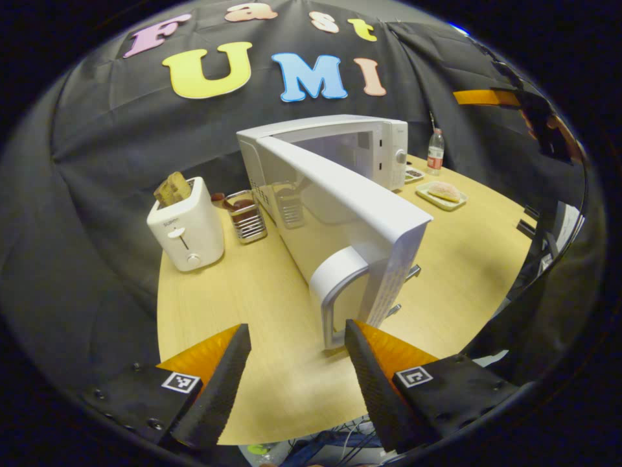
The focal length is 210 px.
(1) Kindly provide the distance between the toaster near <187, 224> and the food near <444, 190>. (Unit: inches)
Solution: 28.4
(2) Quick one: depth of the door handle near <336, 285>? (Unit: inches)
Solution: 5.4
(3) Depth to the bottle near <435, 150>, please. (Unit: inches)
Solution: 25.8
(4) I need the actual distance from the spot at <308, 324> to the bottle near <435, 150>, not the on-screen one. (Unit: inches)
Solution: 32.1
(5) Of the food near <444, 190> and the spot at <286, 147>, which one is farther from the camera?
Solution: food near <444, 190>
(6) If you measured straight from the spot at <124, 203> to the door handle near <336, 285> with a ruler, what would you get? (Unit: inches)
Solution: 32.0
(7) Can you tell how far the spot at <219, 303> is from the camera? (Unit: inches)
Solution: 14.0
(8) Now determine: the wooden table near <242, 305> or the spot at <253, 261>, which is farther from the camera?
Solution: spot at <253, 261>
